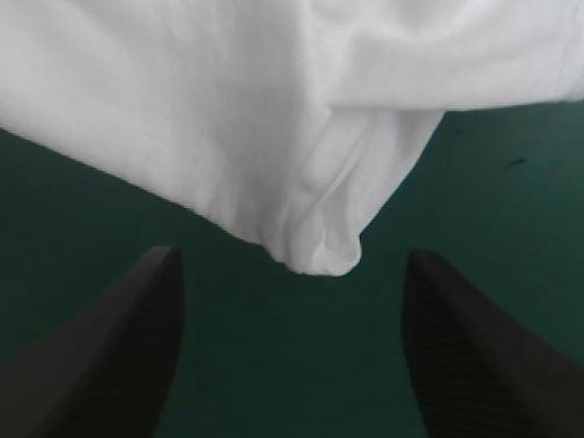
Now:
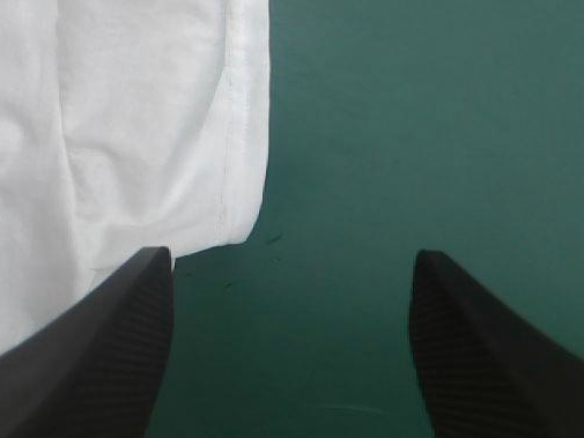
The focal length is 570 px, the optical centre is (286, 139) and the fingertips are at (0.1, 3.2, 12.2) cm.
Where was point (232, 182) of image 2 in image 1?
out of view
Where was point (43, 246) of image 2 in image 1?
[249, 52]
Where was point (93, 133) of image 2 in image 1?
out of view
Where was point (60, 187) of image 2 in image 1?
out of view
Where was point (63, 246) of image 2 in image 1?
[283, 58]
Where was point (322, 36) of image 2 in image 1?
out of view
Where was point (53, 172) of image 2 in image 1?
out of view
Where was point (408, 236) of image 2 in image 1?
out of view
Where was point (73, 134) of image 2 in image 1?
out of view
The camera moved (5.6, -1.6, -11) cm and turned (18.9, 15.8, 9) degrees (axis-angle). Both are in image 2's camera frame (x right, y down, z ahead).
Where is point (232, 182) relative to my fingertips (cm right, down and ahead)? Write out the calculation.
In image 1: out of view, so can't triangulate
Depth ≈ 26.7 cm
Right of the camera = (x − centre x) × depth ÷ focal length = (232 − 286) × 26.7 ÷ 570 = -2.5 cm
Down from the camera = (y − centre y) × depth ÷ focal length = (182 − 139) × 26.7 ÷ 570 = 2.0 cm
From the fingertips = (right, down, depth) − fingertips = (-2.5, 2.0, 26.7) − (0.1, 3.2, 12.2) = (-2.6, -1.2, 14.5) cm
Would the fingertips close on that exact spot? no
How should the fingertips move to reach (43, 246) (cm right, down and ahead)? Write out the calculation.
In image 1: (249, 52)
Lens distortion: small
With the camera's turn undone = (249, 52) rotated by (-18.9, -15.8, -9) degrees = (83, 263)
Parallax in x = 83 − 43 = 40 px
Pixels from centre = 83 − 286 = -203 px
Depth = (focal length × move right − pixels from centre × move ahead) ÷ parallax = (570 × 5.6 − (-203) × (-11)) ÷ 40 = (3192 − 2233) ÷ 40 = 959 ÷ 40 = 24.0 cm
Right of the camera = (x − centre x) × depth ÷ focal length = (43 − 286) × 24.0 ÷ 570 = -10.2 cm
Down from the camera = (y − centre y) × depth ÷ focal length = (246 − 139) × 24.0 ÷ 570 = 4.5 cm
From the fingertips = (right, down, depth) − fingertips = (-10.2, 4.5, 24.0) − (0.1, 3.2, 12.2) = (-10.3, 1.3, 11.8) cm
Would the fingertips close on that exact spot? no
